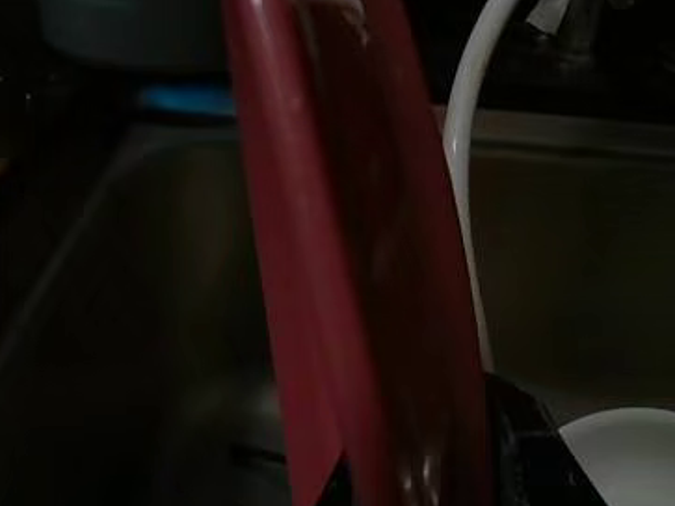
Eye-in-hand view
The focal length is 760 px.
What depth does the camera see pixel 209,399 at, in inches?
16.7
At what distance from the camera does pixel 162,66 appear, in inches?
15.4
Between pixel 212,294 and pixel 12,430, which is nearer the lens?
pixel 12,430
